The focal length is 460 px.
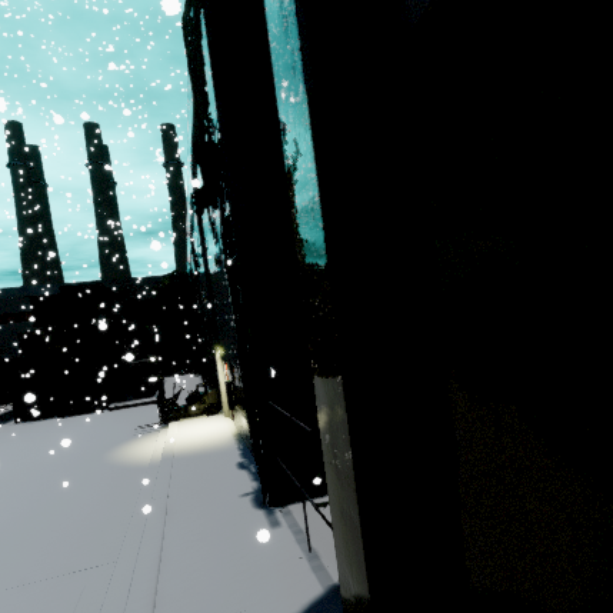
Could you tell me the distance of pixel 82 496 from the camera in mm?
11503

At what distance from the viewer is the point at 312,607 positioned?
4932mm

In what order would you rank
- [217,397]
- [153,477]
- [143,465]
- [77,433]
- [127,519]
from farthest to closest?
1. [77,433]
2. [217,397]
3. [143,465]
4. [153,477]
5. [127,519]

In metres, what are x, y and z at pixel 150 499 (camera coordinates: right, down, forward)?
(-3.52, 4.45, 10.28)

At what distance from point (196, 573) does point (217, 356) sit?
13078 millimetres

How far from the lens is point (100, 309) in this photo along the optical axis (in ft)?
161

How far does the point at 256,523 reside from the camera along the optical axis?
7569 millimetres

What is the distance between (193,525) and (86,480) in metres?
6.66

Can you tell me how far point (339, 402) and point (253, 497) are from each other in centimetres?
618

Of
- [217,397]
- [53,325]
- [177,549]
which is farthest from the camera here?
[53,325]

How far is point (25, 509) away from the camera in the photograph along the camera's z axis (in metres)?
11.1

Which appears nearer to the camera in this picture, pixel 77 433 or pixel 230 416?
pixel 230 416

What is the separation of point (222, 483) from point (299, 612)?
5477 mm

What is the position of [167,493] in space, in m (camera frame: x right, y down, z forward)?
(-3.01, 4.15, 9.87)

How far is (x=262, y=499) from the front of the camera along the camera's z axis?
343 inches

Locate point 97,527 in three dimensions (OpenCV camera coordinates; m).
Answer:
(-4.21, 4.55, 9.19)

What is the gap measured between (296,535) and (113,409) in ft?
81.7

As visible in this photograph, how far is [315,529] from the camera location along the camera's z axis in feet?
23.0

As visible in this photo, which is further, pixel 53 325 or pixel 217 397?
pixel 53 325

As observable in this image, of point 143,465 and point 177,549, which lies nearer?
point 177,549

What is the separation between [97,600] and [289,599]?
307 centimetres

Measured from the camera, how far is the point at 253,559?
6312 millimetres

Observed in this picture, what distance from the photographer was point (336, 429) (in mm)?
3795
